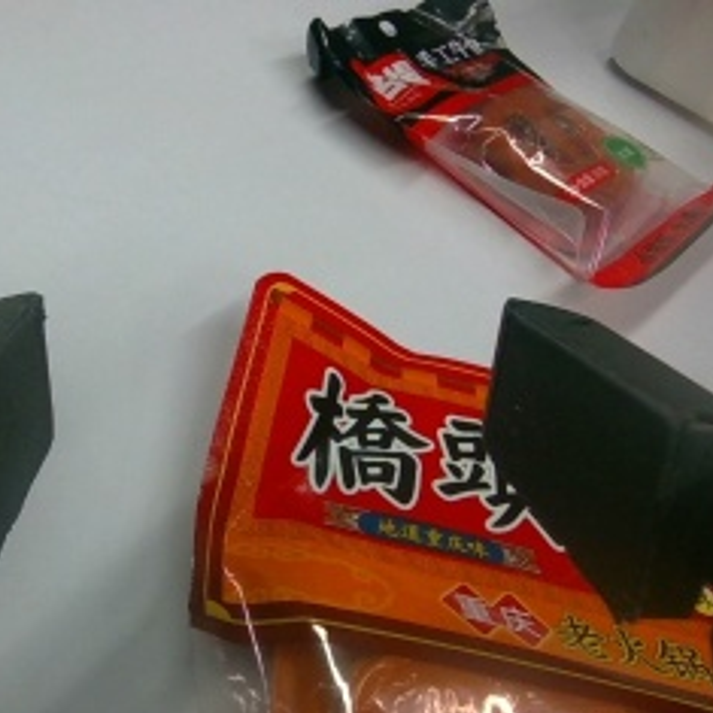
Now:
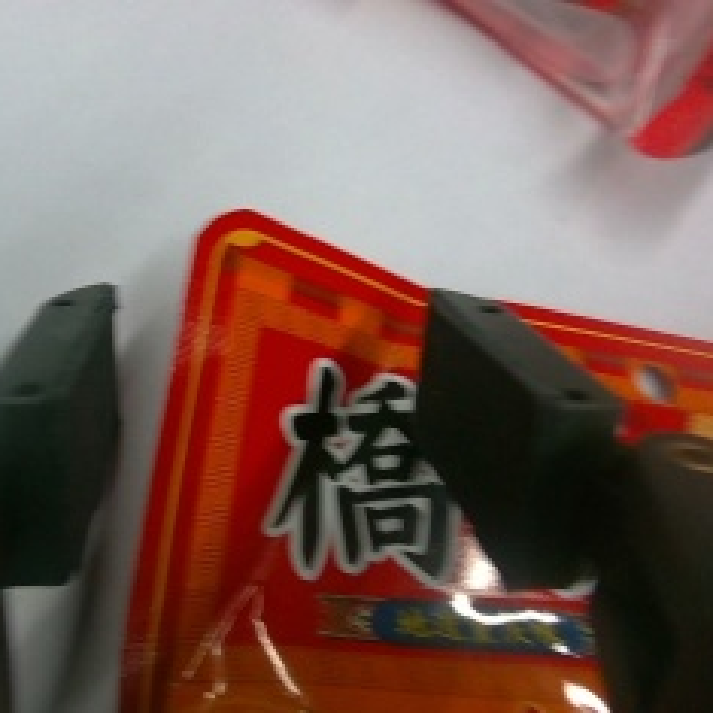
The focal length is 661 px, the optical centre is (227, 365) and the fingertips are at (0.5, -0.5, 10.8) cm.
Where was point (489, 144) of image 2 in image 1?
[495, 277]
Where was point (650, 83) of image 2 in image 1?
[603, 253]
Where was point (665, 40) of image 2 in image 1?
[613, 231]
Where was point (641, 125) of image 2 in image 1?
[595, 274]
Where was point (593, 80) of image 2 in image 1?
[566, 250]
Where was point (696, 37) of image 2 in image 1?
[636, 233]
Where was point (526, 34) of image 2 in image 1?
[524, 218]
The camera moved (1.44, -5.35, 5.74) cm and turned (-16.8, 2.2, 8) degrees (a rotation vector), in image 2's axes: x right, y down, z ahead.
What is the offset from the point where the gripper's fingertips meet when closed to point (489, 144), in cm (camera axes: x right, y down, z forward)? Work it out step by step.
In image 1: (495, 277)
Lens distortion: small
With the camera's turn undone = (495, 277) rotated by (16.8, -2.2, -8) degrees = (460, 30)
Disparity in y = 30 - 144 = -114 px
Pixels from centre = 30 - 365 = -335 px
Depth = (focal length * move down - pixels from centre * move ahead) / disparity = (661 * (-5.35) - (-335) * 5.74) / (-114) = (-3536.35 - (-1922.9)) / (-114) = -1613.45 / (-114) = 14.2 cm
Right of the camera = (x - centre x) * depth / focal length = (489 - 227) * 14.2 / 661 = 5.6 cm
Down from the camera = (y - centre y) * depth / focal length = (144 - 365) * 14.2 / 661 = -4.7 cm
Offset = (right, down, depth) - fingertips = (5.6, -4.7, 14.2) - (0.5, -0.5, 10.8) = (5.1, -4.2, 3.4) cm
Between the fingers? no
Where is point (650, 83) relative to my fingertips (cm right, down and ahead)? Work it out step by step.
In image 1: (603, 253)
Lens distortion: small
With the camera's turn undone = (603, 253) rotated by (16.8, -2.2, -8) degrees = (575, -15)
Disparity in y = -15 - 83 = -98 px
Pixels from centre = -15 - 365 = -380 px
Depth = (focal length * move down - pixels from centre * move ahead) / disparity = (661 * (-5.35) - (-380) * 5.74) / (-98) = (-3536.35 - (-2181.2)) / (-98) = -1355.15 / (-98) = 13.8 cm
Right of the camera = (x - centre x) * depth / focal length = (650 - 227) * 13.8 / 661 = 8.8 cm
Down from the camera = (y - centre y) * depth / focal length = (83 - 365) * 13.8 / 661 = -5.9 cm
Offset = (right, down, depth) - fingertips = (8.8, -5.9, 13.8) - (0.5, -0.5, 10.8) = (8.3, -5.4, 3.0) cm
Between the fingers? no
